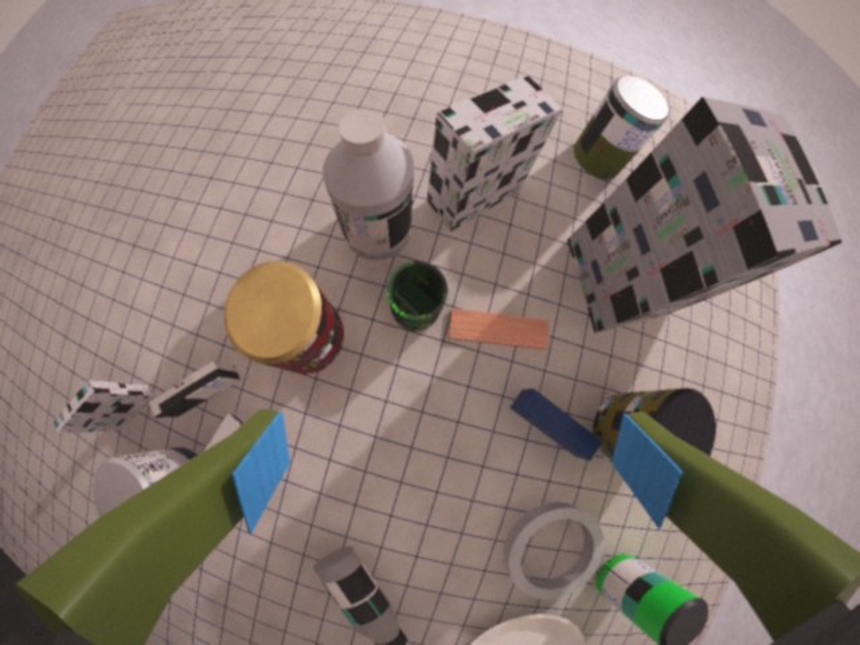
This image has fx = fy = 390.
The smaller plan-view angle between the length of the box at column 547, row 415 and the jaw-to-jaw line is 36 deg.
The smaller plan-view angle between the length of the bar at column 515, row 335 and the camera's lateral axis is 6 deg.
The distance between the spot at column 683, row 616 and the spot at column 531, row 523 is 6.5 inches.
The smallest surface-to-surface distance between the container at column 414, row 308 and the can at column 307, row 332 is 1.8 inches.
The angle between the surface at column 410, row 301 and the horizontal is 0 deg.
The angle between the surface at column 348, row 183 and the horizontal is 56 deg.
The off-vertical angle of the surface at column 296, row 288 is 90 deg.
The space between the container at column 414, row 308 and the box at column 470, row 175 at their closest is 2.4 inches.
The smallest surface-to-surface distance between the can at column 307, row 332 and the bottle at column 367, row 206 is 2.2 inches.
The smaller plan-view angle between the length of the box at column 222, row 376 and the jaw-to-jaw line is 31 deg.
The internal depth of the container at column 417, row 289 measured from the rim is 2.0 inches.
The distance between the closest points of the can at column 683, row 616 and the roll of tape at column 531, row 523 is 0.7 inches.
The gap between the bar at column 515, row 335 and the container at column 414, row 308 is 0.4 inches.
